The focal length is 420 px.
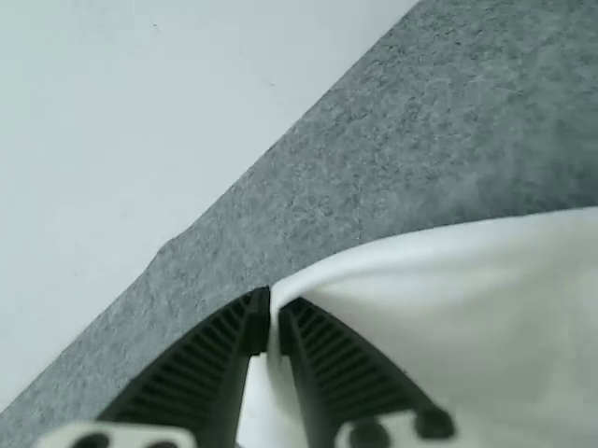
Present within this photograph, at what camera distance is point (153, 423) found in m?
0.08

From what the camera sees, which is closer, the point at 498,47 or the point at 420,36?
the point at 498,47

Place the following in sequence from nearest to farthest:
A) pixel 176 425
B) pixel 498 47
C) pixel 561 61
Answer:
pixel 176 425 → pixel 561 61 → pixel 498 47

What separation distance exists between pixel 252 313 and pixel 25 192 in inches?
10.64

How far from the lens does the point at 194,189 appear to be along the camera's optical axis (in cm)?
35.7

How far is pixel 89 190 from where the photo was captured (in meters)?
0.33

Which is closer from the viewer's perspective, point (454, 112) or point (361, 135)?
point (454, 112)

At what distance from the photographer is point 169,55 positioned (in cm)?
28.8

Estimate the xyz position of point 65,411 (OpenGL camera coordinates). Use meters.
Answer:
(-0.197, -0.158, -0.358)

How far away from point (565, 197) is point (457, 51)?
13.4 centimetres

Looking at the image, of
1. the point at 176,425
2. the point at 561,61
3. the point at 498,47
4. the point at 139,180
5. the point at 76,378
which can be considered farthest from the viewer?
the point at 76,378

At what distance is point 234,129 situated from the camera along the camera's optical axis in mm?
338

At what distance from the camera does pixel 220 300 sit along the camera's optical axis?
1.013ft

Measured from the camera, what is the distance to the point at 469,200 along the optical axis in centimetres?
23.0

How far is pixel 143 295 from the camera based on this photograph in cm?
37.0

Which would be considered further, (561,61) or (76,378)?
(76,378)

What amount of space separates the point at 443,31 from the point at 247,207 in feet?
0.64

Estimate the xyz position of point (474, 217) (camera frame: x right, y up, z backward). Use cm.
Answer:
(9.3, 0.4, -22.4)

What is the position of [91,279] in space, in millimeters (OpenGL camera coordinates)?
(-182, -48, -373)

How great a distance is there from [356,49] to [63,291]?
1.058 ft

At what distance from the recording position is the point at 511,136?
0.23 metres

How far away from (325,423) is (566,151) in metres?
0.20

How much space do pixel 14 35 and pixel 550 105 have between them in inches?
12.14
